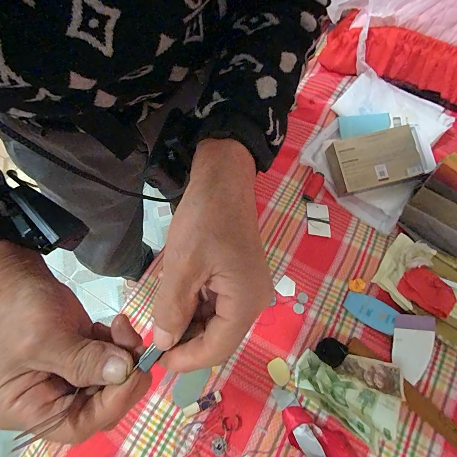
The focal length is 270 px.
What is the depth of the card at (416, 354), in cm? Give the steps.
Edge pixels: (419, 315), (413, 385)
Actual span ≈ 10.9 cm
Apparent span = √((419 - 413)² + (385 - 315)²) = 70 px
Distance = focal length · actual span / apparent span = 270 · 10.9 / 70 = 42.0 cm
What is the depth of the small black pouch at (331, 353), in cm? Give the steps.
Edge pixels: (318, 342), (344, 360)
Actual span ≈ 4.9 cm
Apparent span = √((344 - 318)² + (360 - 342)²) = 32 px
Distance = focal length · actual span / apparent span = 270 · 4.9 / 32 = 41.3 cm
